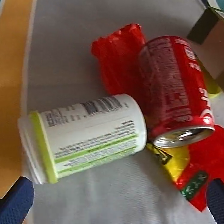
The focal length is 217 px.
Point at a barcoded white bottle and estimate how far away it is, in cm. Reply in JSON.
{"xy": [86, 134], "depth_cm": 14.4}
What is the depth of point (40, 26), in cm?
24.8
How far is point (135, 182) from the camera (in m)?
0.19
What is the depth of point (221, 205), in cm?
8.9
